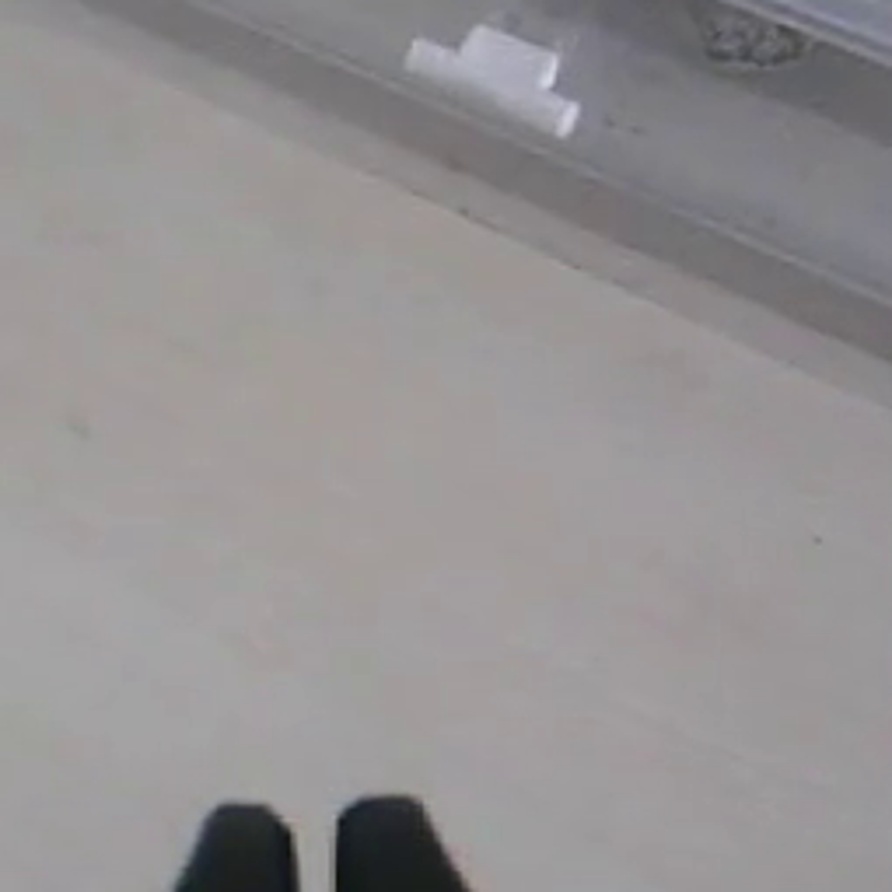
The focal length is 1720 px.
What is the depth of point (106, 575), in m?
0.274
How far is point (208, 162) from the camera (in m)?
0.316
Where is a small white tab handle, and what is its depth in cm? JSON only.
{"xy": [494, 71], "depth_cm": 27.7}
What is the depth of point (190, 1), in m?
0.335
